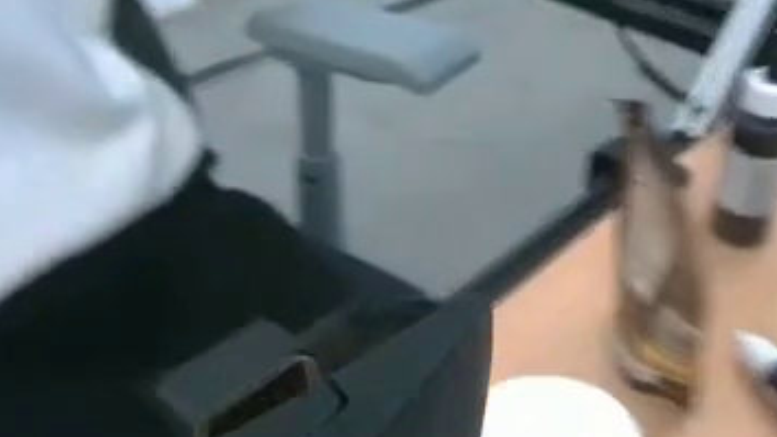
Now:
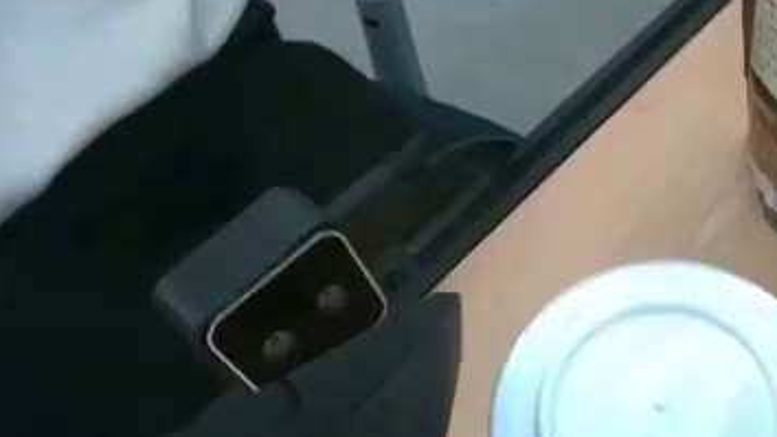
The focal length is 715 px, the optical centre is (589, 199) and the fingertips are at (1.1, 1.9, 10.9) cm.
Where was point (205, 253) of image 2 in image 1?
[201, 363]
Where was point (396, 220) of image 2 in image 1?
[346, 353]
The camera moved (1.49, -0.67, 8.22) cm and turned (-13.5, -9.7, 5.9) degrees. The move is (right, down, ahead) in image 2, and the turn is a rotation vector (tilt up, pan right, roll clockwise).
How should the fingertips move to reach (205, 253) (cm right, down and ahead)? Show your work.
Same point in image 1: (201, 363)
Lens distortion: small
Corrected for the turn = (201, 363) rotated by (13.5, 9.7, -5.9) degrees = (363, 216)
Disparity in x = 363 - 205 = 158 px
Pixels from centre = 363 - 589 = -226 px
Depth = (focal length * move right - pixels from centre * move ahead) / disparity = (715 * 1.49 - (-226) * 8.22) / 158 = (1065.35 - (-1857.72)) / 158 = 2923.07 / 158 = 18.5 cm
Right of the camera = (x - centre x) * depth / focal length = (205 - 589) * 18.5 / 715 = -9.9 cm
Down from the camera = (y - centre y) * depth / focal length = (253 - 199) * 18.5 / 715 = 1.4 cm
From the fingertips = (right, down, depth) - fingertips = (-9.9, 1.4, 18.5) - (1.1, 1.9, 10.9) = (-11.0, -0.5, 7.6) cm
Would the fingertips close on that exact spot? no
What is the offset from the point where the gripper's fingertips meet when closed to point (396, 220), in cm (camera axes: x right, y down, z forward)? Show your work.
Same point in image 1: (346, 353)
Lens distortion: small
Corrected for the turn = (346, 353) rotated by (13.5, 9.7, -5.9) degrees = (487, 196)
Disparity in x = 487 - 396 = 91 px
Pixels from centre = 487 - 589 = -102 px
Depth = (focal length * move right - pixels from centre * move ahead) / disparity = (715 * 1.49 - (-102) * 8.22) / 91 = (1065.35 - (-838.44)) / 91 = 1903.79 / 91 = 20.9 cm
Right of the camera = (x - centre x) * depth / focal length = (396 - 589) * 20.9 / 715 = -5.6 cm
Down from the camera = (y - centre y) * depth / focal length = (220 - 199) * 20.9 / 715 = 0.6 cm
From the fingertips = (right, down, depth) - fingertips = (-5.6, 0.6, 20.9) - (1.1, 1.9, 10.9) = (-6.7, -1.3, 10.0) cm
Would the fingertips close on that exact spot? no
